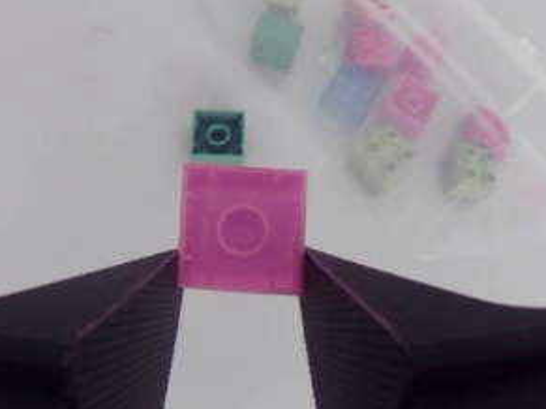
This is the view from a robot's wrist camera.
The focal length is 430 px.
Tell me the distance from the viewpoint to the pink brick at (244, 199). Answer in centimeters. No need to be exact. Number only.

9

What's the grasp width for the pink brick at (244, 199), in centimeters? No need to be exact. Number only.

3

